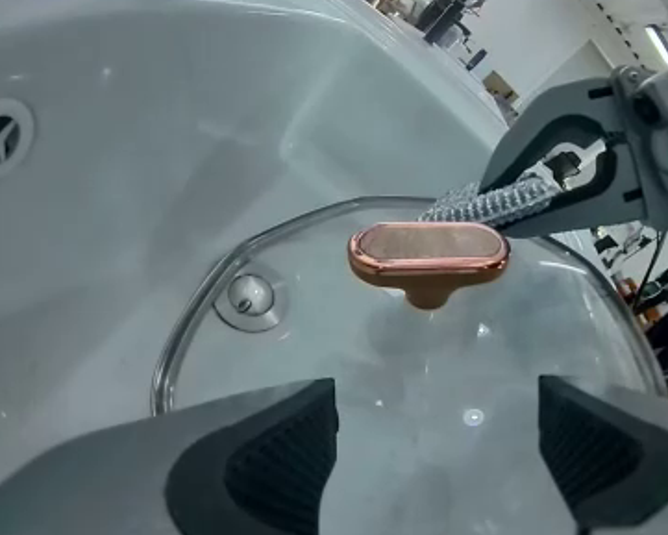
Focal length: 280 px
1. The small steam vent @ (245,300) is how far from the camera? Round it.
Approximately 24 cm
2. The spot at pixel (356,352) is how far from the camera? Round it.
Approximately 25 cm
3. The spot at pixel (515,49) is how far from the camera? Round it.
Approximately 252 cm
4. The spot at pixel (315,128) is how far from the camera? Round it.
Approximately 30 cm
5. The spot at pixel (600,435) is how far from the camera? Round it.
Approximately 4 cm
6. The spot at pixel (585,52) is how far from the camera? Round it.
Approximately 208 cm
